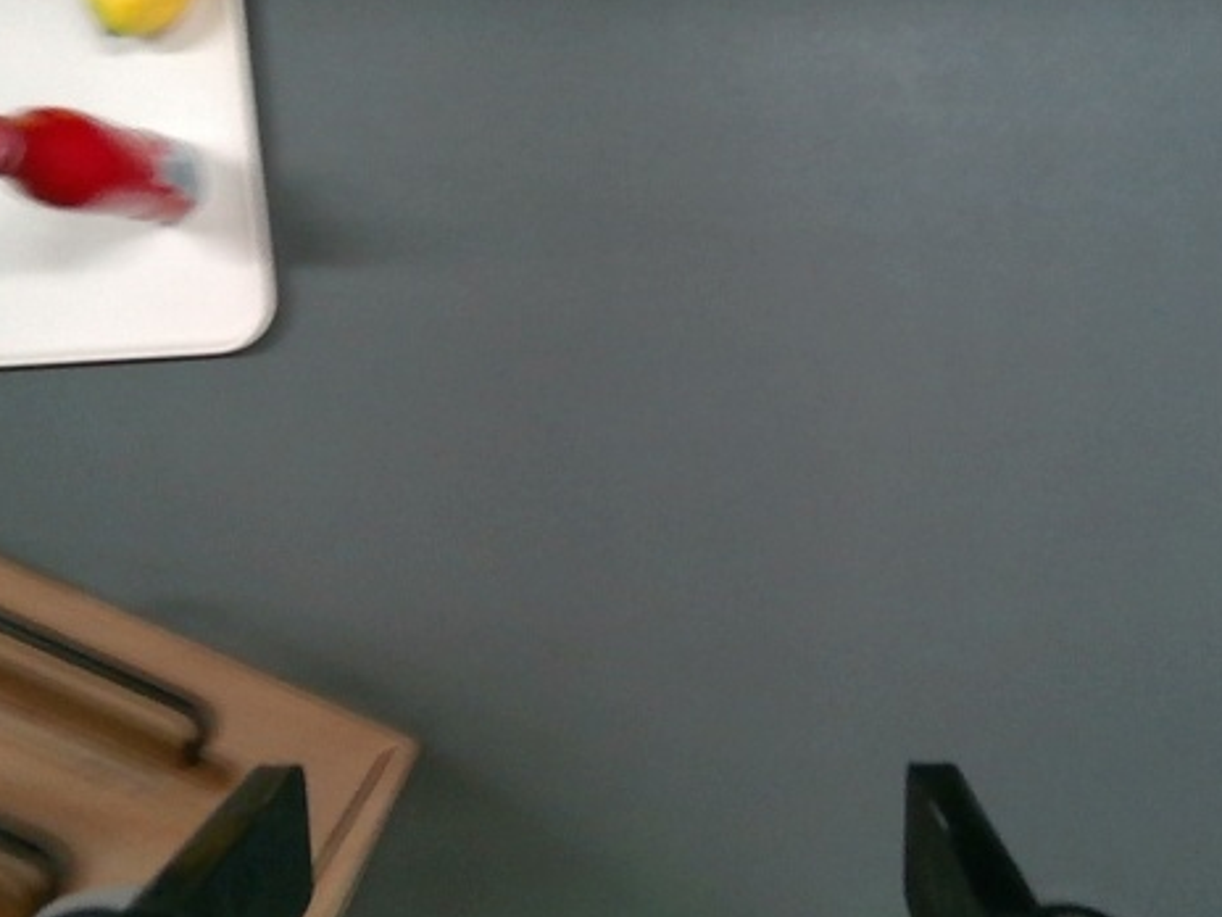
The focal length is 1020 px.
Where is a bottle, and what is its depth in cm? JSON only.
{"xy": [64, 156], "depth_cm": 47.3}
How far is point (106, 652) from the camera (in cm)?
59.5
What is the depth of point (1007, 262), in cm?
63.8
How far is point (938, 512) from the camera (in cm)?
65.6
